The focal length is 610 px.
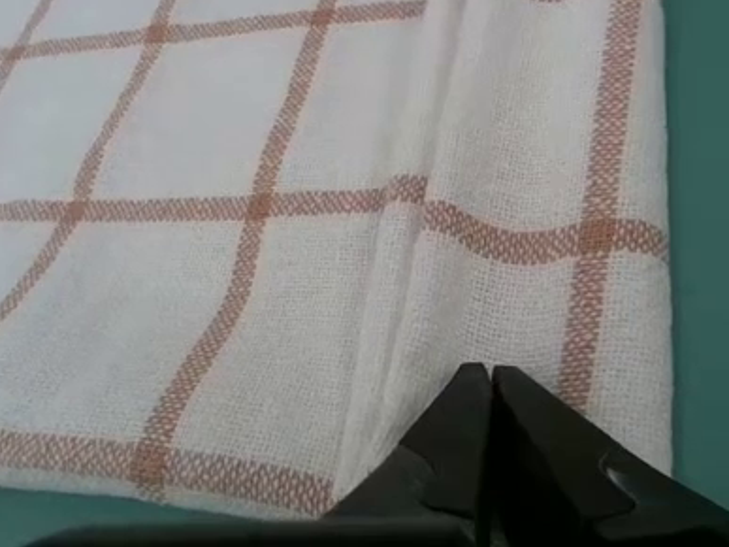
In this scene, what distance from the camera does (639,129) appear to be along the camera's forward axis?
12.3cm

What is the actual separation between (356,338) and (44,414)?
7.6cm

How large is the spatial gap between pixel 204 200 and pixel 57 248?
4.3cm

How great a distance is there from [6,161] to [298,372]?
122mm

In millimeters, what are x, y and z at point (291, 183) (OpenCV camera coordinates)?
(-18, -22, 155)

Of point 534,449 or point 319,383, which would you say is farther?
point 319,383

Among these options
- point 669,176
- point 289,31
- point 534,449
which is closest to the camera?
point 534,449

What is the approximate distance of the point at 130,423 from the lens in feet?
0.46

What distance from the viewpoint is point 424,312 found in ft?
0.40

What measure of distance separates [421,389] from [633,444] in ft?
0.13

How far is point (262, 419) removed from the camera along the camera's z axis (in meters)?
0.13

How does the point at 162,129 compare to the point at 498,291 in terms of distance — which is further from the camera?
the point at 162,129

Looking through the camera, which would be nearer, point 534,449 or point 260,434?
point 534,449

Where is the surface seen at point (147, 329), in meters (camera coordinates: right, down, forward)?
(-0.051, 0.013, 0.153)

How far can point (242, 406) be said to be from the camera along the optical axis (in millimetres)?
133

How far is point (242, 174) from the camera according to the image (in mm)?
162

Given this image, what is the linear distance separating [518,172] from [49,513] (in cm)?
13.0

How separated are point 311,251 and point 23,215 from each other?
0.298 ft

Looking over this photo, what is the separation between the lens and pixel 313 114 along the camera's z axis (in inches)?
6.33

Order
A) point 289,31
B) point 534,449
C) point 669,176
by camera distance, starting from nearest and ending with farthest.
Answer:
point 534,449, point 669,176, point 289,31

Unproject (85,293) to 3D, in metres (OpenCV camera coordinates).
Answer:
(-0.070, 0.005, 0.163)

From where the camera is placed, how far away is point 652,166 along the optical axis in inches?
4.69

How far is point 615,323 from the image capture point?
4.35 inches
